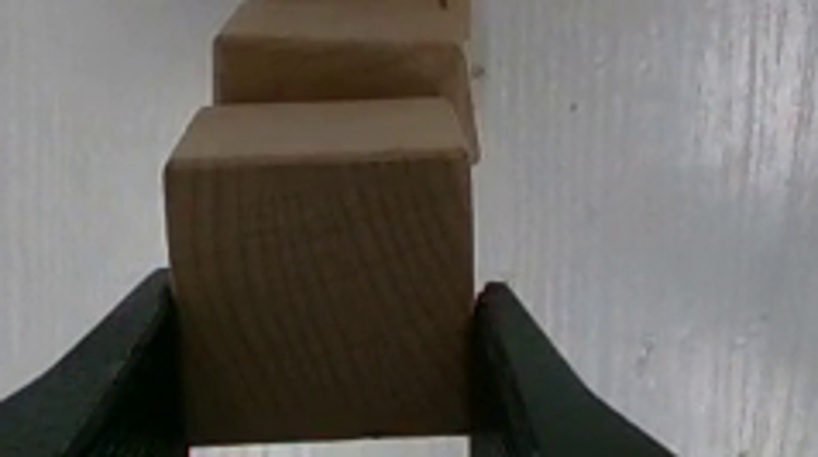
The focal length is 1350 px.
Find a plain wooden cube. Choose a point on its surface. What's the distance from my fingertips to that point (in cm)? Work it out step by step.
Where the fingertips would meet: pixel (333, 306), depth ≈ 14.9 cm
Plain wooden cube: pixel (317, 214), depth ≈ 13.4 cm
Ahead = object depth - fingertip depth = 13.4 - 14.9 = -1.5 cm
Right of the fingertips ≈ -0.1 cm
Down from the fingertips ≈ -1.1 cm
Distance = √(ahead² + right² + down²) = √((-1.5)² + (-0.1)² + (-1.1)²) = 1.9 cm
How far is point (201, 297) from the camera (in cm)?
13.5
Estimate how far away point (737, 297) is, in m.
0.307
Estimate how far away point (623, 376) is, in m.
0.312
